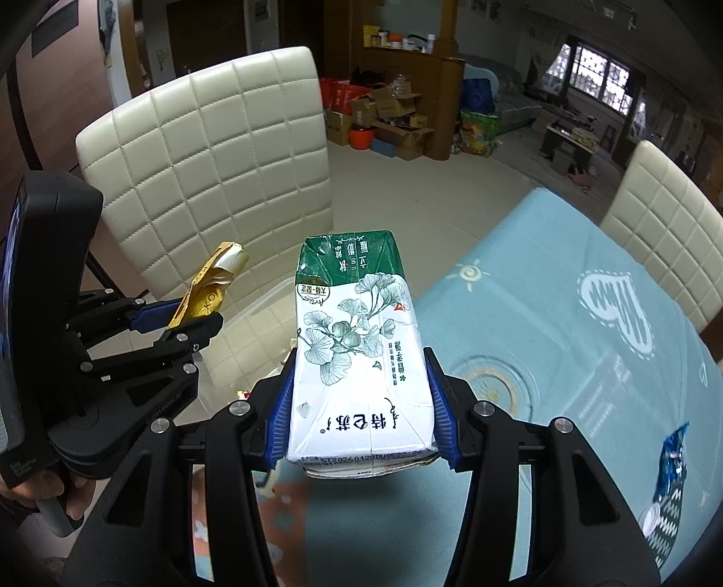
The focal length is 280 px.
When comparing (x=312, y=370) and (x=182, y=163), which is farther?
(x=182, y=163)

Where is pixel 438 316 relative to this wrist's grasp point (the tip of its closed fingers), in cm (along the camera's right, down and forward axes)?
(7.0, -1.2, 11.8)

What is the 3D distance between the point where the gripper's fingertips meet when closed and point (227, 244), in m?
0.12

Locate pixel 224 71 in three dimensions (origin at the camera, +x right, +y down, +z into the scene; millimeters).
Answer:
(-197, -316, 273)

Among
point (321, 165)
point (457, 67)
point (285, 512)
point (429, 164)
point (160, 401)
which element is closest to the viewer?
point (160, 401)

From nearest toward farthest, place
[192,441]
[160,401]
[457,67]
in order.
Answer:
[192,441]
[160,401]
[457,67]

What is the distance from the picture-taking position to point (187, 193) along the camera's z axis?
0.34 meters

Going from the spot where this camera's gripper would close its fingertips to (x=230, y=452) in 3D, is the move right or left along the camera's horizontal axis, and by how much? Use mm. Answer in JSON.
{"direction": "left", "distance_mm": 34}

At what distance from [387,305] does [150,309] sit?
0.15m

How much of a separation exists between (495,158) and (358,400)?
2739 mm

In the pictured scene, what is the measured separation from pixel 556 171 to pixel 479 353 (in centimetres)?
306.2

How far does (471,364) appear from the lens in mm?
217

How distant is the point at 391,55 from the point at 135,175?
7.262ft

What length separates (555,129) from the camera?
2063mm

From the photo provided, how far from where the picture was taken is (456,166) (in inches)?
78.09

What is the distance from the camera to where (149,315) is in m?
0.14

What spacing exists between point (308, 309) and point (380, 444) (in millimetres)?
62

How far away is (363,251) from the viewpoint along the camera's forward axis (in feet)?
0.42

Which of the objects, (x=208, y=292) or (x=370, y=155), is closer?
(x=208, y=292)

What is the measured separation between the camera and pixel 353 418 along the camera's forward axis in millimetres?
84

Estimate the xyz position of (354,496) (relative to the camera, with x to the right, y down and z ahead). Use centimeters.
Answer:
(-0.4, 14.3, 15.5)

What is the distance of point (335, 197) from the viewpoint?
1.67 metres

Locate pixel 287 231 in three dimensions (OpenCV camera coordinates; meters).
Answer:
(-0.142, -0.112, 0.517)

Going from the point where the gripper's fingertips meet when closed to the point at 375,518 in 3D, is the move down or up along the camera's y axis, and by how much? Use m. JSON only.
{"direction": "down", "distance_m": 0.121}

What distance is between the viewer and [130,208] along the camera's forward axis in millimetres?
280

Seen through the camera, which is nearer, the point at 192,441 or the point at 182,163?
the point at 192,441

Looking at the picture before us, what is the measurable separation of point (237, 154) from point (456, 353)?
1.313 feet
